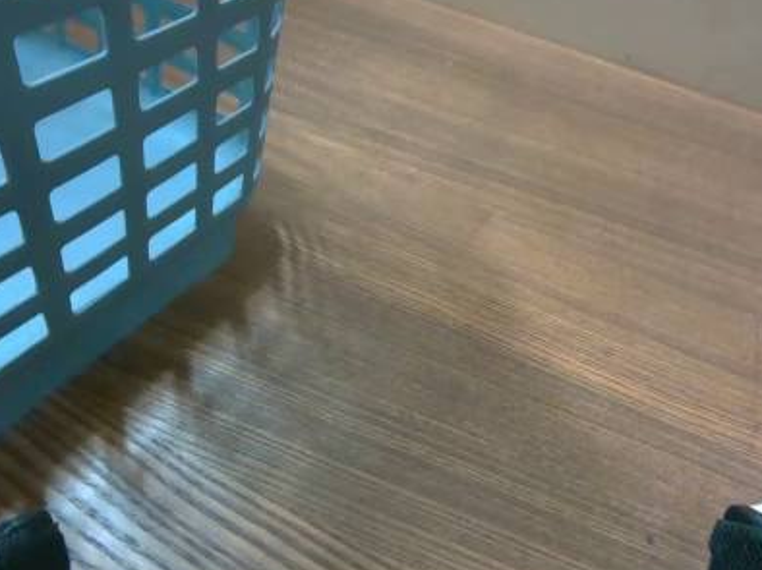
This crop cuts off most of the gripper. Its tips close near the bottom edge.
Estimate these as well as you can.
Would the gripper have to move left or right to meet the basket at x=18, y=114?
left
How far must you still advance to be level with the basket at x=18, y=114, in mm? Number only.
88
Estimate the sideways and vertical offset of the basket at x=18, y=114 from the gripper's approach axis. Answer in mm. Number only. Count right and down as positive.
-91, -51
